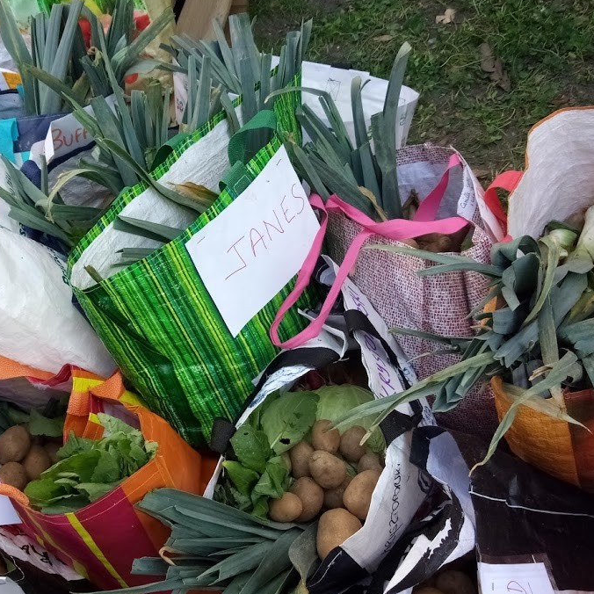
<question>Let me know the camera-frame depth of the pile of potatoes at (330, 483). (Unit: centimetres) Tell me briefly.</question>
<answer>The camera is 124cm from the pile of potatoes at (330, 483).</answer>
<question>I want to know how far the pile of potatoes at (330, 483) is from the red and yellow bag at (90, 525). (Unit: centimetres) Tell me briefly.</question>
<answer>Somewhere around 32cm.</answer>
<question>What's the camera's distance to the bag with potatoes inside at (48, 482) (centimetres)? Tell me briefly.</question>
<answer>It's roughly 127cm from the lens.</answer>
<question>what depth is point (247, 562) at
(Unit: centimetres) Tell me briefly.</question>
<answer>Maybe 119cm.</answer>
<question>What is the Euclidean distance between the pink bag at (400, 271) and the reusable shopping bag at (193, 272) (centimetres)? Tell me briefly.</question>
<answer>That's roughly 28cm.</answer>
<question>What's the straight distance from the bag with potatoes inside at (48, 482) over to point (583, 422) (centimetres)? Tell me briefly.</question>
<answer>Around 70cm.</answer>
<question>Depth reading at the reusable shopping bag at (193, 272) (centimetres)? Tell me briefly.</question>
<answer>Somewhere near 122cm.</answer>
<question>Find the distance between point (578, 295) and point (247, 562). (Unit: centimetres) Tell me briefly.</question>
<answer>Somewhere around 54cm.</answer>
